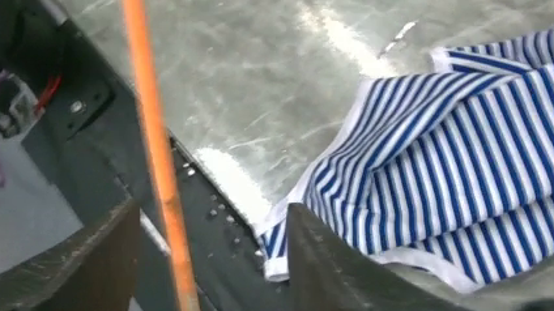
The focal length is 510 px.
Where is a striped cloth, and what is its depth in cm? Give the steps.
Position in the image: (469, 170)
Edges: (430, 74), (517, 273)
Size in pixels = √((517 - 430)² + (273 - 74)²) = 217 px
Actual size ≈ 14.5 cm
Distance from the camera = focal length · actual size / size in pixels = 510 · 14.5 / 217 = 34.1 cm
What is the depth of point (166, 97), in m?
0.49
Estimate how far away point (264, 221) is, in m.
0.41
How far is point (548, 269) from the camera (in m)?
0.35
